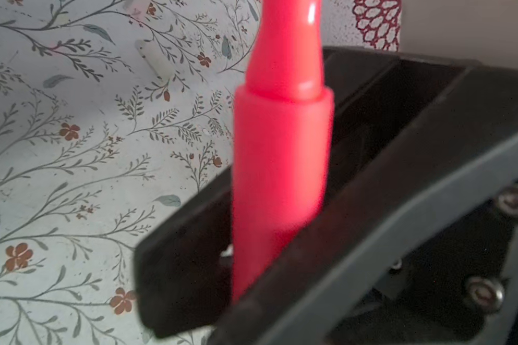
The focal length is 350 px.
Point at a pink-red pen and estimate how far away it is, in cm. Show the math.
Location: (282, 115)
Edges: (242, 84), (324, 86)
Size in pixels = √((324 − 242)² + (86 − 84)²) = 82 px
Physical size ≈ 1.3 cm
Depth = focal length × physical size / size in pixels = 350 × 1.3 / 82 = 5.5 cm
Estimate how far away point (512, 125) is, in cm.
6.4
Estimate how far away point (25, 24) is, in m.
0.266
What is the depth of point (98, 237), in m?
0.256
